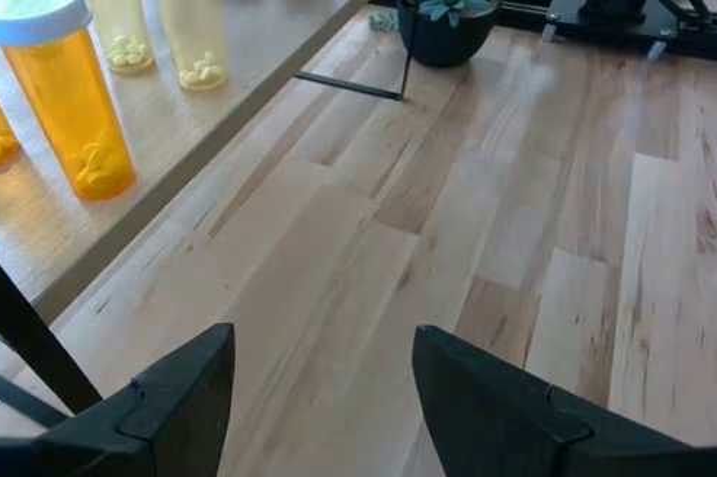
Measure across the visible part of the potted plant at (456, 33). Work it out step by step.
Real span ≈ 8.7 cm
Endpoints: (400, 33), (489, 33)
Span in the image = 489 - 400 = 89 px
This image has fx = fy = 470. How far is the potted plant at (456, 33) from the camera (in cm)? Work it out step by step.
Depth = focal length * real span / span in the image = 470 * 8.7 / 89 = 45.9 cm
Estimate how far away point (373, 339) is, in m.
0.293
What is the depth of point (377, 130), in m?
0.437
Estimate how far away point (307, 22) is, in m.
0.251
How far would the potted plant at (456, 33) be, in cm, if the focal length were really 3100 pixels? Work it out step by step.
Depth = focal length * real span / span in the image = 3100 * 8.7 / 89 = 303.0 cm
